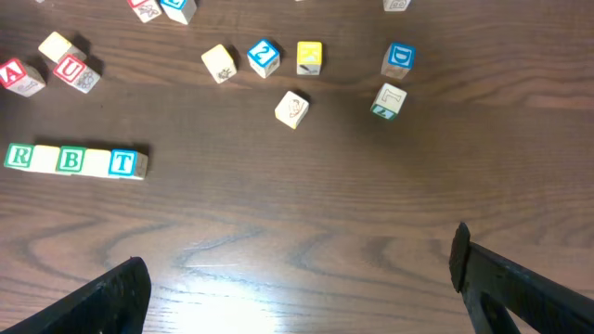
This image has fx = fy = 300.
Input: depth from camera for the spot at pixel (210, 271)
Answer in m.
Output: Around 0.359 m
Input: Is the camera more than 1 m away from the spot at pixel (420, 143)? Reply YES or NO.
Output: NO
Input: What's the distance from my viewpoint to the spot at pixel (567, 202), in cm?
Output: Around 37.9 cm
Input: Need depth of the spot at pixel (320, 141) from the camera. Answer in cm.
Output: Around 38.7 cm
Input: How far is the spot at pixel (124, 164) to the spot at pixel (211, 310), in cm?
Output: Around 19.8 cm
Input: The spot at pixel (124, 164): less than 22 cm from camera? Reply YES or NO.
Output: NO
